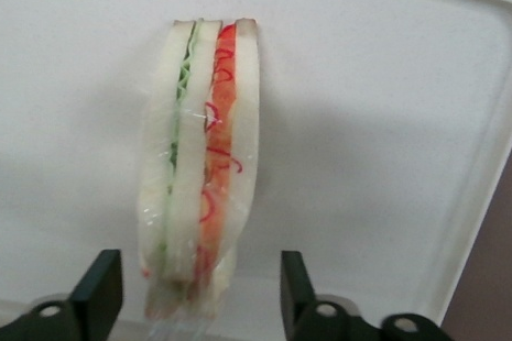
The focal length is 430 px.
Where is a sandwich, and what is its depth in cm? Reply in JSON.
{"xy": [202, 157], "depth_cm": 18.1}
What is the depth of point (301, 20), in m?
0.234
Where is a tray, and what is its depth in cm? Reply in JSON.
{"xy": [13, 80], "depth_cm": 23.9}
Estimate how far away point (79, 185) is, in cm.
25.6
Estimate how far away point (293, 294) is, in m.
0.124
